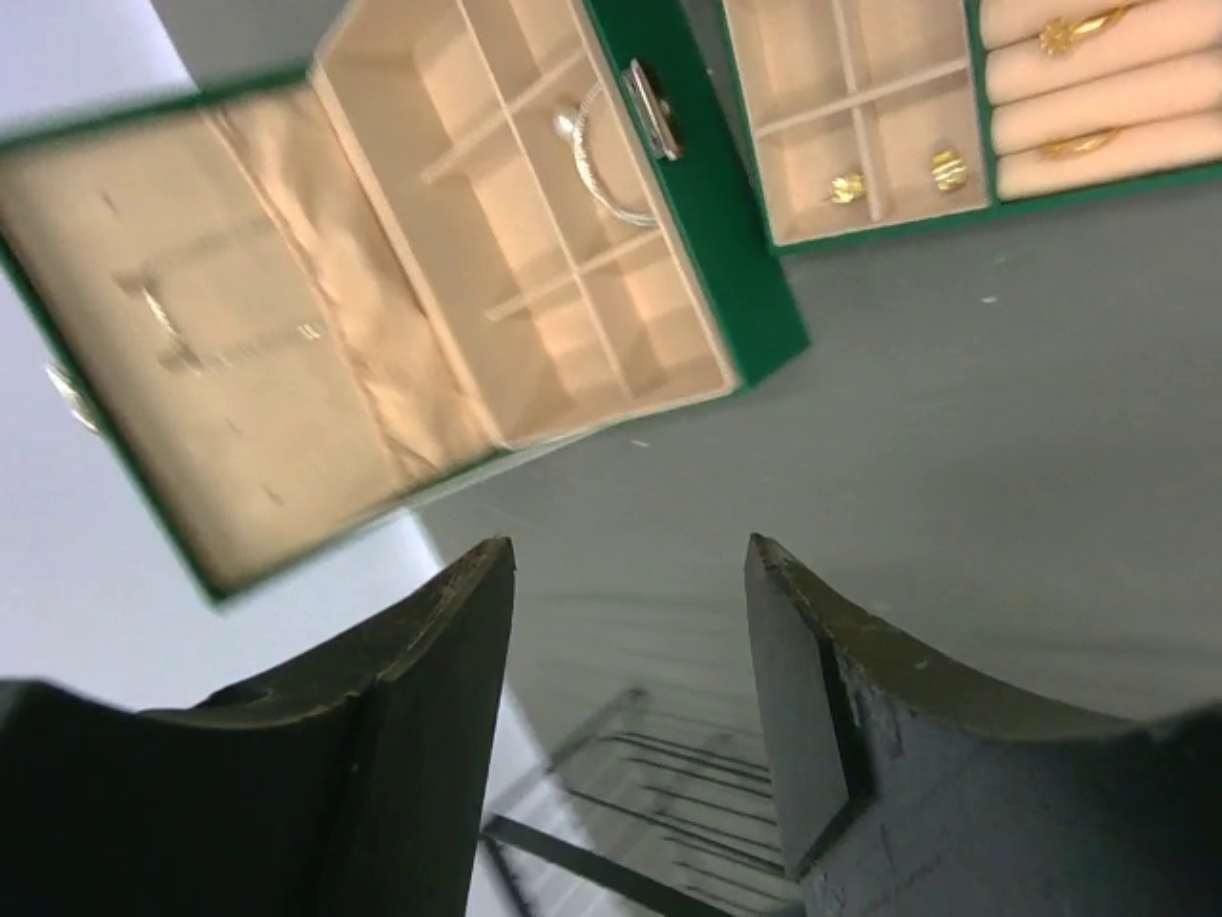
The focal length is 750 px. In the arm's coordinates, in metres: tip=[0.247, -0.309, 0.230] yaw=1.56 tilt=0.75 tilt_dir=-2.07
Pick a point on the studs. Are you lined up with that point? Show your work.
Studs: at (841, 188)
Spot straight below the gripper: (982, 286)
Gap right in the image ≈ -0.058 m
Gap up in the image ≈ 0.031 m
Image right, in the arm's axes = (cos(yaw), sin(yaw)) = (cos(1.56), sin(1.56)) = (0.011, 1.000)
Image up, in the arm's axes = (-sin(yaw), cos(yaw)) = (-1.000, 0.011)
Move = gap right × image right + gap up × image up = -0.058 × (0.011, 1.000) + 0.031 × (-1.000, 0.011) = (-0.032, -0.058) m
New position = tip + move = (0.247, -0.309) + (-0.032, -0.058) = (0.215, -0.367) m
Length of the move = √((-0.032)² + (-0.058)²) = 0.066 m
Lined up (within 0.02 m)? 0.066 ≥ 0.02, so no
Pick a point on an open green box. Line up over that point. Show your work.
Open green box: at (755, 335)
Spot straight below the gripper: (982, 286)
Gap right in the image ≈ -0.075 m
Gap up in the image ≈ -0.026 m
Image right, in the arm's axes = (cos(yaw), sin(yaw)) = (cos(1.56), sin(1.56)) = (0.011, 1.000)
Image up, in the arm's axes = (-sin(yaw), cos(yaw)) = (-1.000, 0.011)
Move = gap right × image right + gap up × image up = -0.075 × (0.011, 1.000) + (-0.026) × (-1.000, 0.011) = (0.025, -0.075) m
New position = tip + move = (0.247, -0.309) + (0.025, -0.075) = (0.272, -0.384) m
Length of the move = √(0.025² + (-0.075)²) = 0.079 m
Lined up already (within 0.02 m)? 0.079 ≥ 0.02, so no
